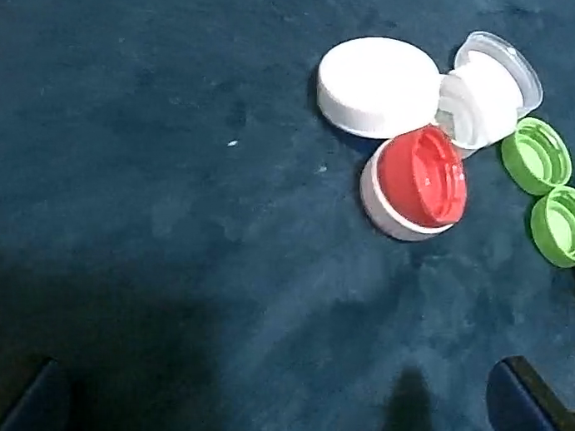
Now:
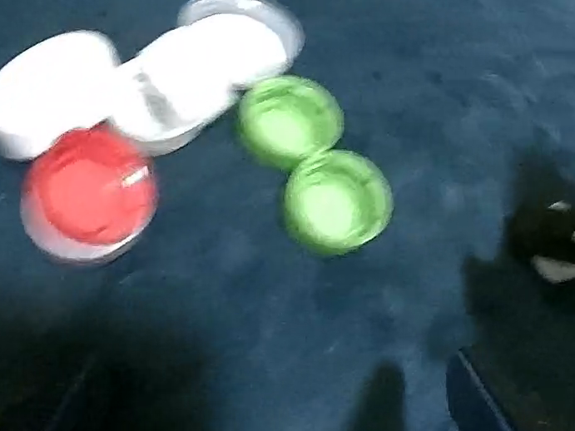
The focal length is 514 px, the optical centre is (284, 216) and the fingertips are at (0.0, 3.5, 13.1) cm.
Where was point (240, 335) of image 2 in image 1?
[500, 316]
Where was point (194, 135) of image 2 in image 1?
[476, 150]
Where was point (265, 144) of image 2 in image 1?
[524, 170]
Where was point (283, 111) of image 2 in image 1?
[533, 146]
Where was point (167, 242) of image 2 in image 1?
[457, 233]
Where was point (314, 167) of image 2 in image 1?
[556, 196]
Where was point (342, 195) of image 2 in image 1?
[572, 222]
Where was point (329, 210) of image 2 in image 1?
[564, 231]
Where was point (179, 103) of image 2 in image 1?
[469, 121]
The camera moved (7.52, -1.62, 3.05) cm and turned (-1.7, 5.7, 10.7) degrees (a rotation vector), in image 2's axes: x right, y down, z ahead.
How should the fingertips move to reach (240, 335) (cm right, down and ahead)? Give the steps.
In image 1: (500, 316)
Lens distortion: too large to triangulate
Estimated depth ≈ 13.9 cm
Right of the camera = (x - centre x) × depth / focal length = (240 - 284) × 13.9 / 514 = -1.2 cm
Down from the camera = (y - centre y) × depth / focal length = (335 - 216) × 13.9 / 514 = 3.2 cm
From the fingertips = (right, down, depth) - fingertips = (-1.2, 3.2, 13.9) - (0.0, 3.5, 13.1) = (-1.2, -0.3, 0.8) cm
Between the fingers? maybe
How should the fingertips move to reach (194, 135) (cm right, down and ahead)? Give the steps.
In image 1: (476, 150)
Lens distortion: small
With the camera's turn undone = (476, 150) rotated by (1.7, -5.7, -10.7) degrees = (404, 108)
Parallax in x = 404 - 194 = 210 px
Pixels from centre = 404 - 284 = 120 px
Depth = (focal length × move right - pixels from centre × move ahead) / parallax = (514 × 7.52 - 120 × 3.05) / 210 = (3865.28 - 366) / 210 = 3499.28 / 210 = 16.7 cm
Right of the camera = (x - centre x) × depth / focal length = (194 - 284) × 16.7 / 514 = -2.9 cm
Down from the camera = (y - centre y) × depth / focal length = (135 - 216) × 16.7 / 514 = -2.6 cm
From the fingertips = (right, down, depth) - fingertips = (-2.9, -2.6, 16.7) - (0.0, 3.5, 13.1) = (-2.9, -6.1, 3.6) cm
Between the fingers? no
